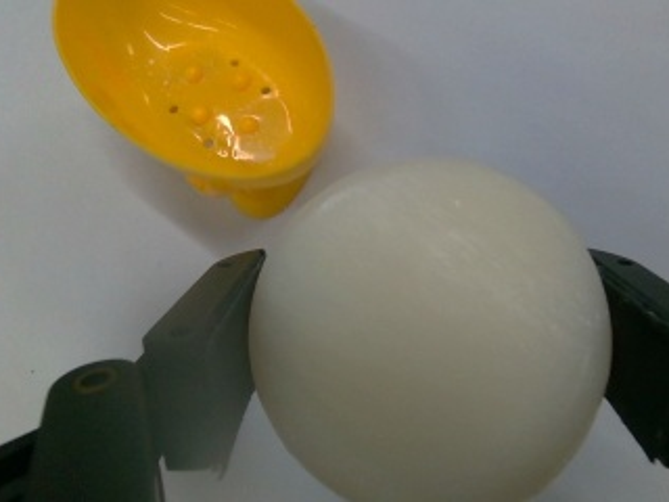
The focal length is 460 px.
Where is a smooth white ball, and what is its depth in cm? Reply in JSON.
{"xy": [431, 331], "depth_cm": 7.3}
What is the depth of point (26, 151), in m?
0.215
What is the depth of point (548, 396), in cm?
7.2
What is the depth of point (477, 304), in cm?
7.3
